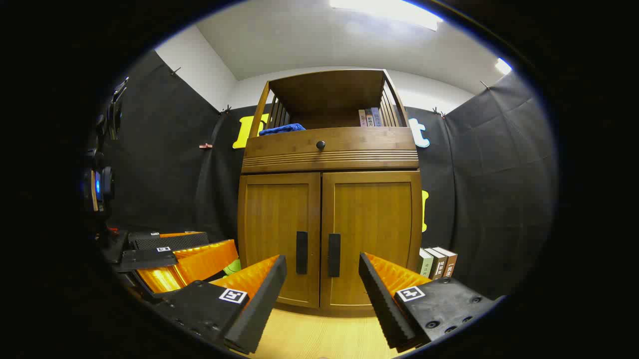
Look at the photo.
Measured from the camera, the blue folded cloth at x=282, y=129 is 57.4 centimetres away.
Measured from the camera, the small round dark knob at x=320, y=145 is 46.1 centimetres away.
Measured from the camera, the spot at x=439, y=169 is 91.8 centimetres away.
Measured from the camera, the brown wooden double-door shoe cabinet at x=330, y=209 is 44.0 centimetres away.
Measured from the camera, the spot at x=344, y=105 is 86.6 centimetres away.
Measured from the camera, the spot at x=267, y=130 is 59.1 centimetres away.
Looking through the camera, the spot at x=234, y=221 is about 94.9 centimetres away.
The distance from the camera to the spot at x=368, y=180 comes out to 43.1 centimetres.
